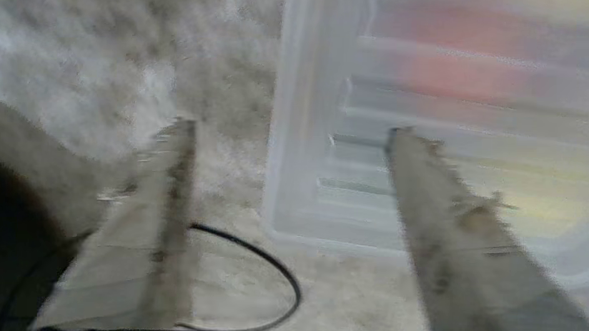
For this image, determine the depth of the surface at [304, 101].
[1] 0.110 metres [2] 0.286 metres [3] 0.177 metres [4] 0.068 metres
2
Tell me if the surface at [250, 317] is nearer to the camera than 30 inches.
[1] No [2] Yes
2
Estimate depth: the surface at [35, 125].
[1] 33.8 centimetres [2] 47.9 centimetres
1
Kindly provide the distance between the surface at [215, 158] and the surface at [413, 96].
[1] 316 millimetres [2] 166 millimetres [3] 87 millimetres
2
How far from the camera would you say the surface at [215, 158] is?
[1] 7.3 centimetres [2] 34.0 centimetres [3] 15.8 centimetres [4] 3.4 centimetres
2
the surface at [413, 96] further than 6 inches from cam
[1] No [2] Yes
2
